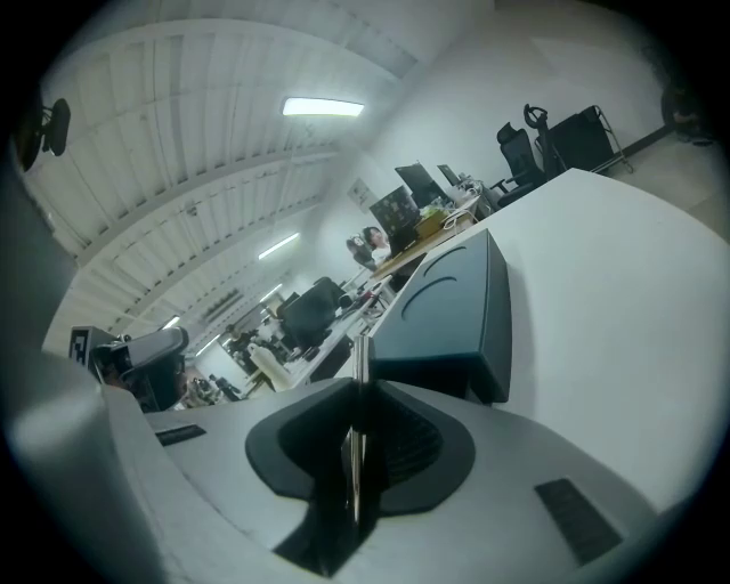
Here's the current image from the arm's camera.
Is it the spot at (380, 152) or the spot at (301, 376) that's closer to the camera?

The spot at (301, 376).

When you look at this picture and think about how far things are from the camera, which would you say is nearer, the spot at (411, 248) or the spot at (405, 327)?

The spot at (405, 327).

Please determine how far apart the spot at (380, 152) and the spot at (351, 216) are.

Roughly 1.59 m.

